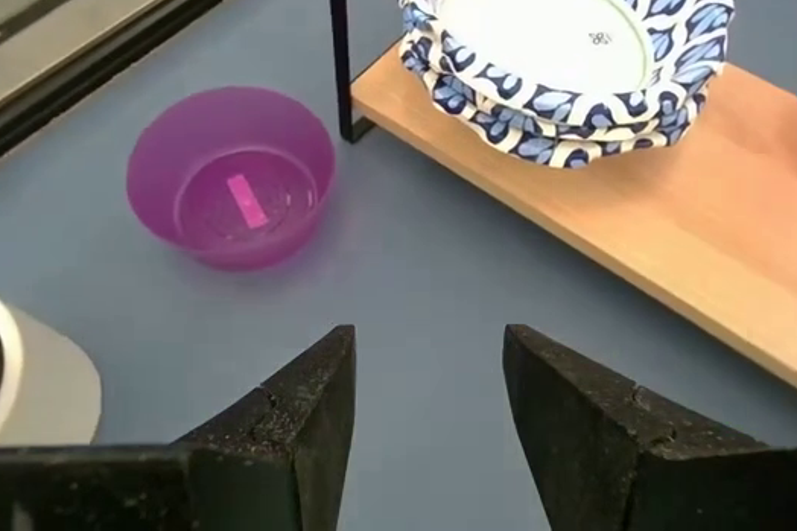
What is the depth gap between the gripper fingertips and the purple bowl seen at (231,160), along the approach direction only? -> about 25.4 cm
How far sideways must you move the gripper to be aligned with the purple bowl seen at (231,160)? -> 12.0 cm to the left
